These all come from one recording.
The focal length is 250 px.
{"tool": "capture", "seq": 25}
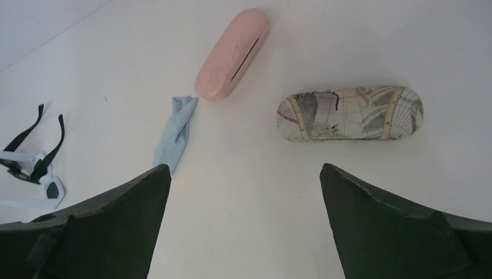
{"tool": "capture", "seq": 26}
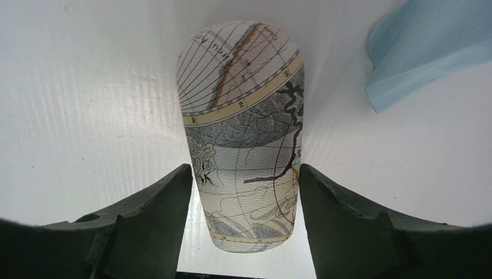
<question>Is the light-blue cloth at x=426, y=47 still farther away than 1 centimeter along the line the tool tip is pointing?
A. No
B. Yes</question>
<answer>B</answer>
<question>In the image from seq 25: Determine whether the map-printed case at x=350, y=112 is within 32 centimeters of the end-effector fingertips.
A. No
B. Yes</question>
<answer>B</answer>
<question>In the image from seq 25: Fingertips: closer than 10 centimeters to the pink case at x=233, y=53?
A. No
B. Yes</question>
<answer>A</answer>
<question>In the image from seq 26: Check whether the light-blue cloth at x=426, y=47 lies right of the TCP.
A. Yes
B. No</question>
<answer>A</answer>
